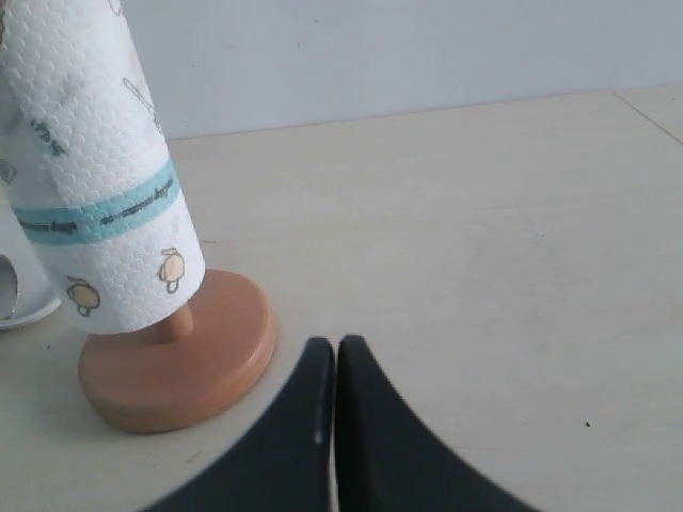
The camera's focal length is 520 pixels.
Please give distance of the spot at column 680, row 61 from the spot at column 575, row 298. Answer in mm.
442 millimeters
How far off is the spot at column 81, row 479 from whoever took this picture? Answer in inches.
11.6 inches
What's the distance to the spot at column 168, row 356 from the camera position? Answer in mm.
337 millimeters
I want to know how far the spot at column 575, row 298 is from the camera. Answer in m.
0.373 meters
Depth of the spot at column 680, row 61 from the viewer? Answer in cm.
64.0 centimeters
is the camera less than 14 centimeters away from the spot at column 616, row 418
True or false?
false
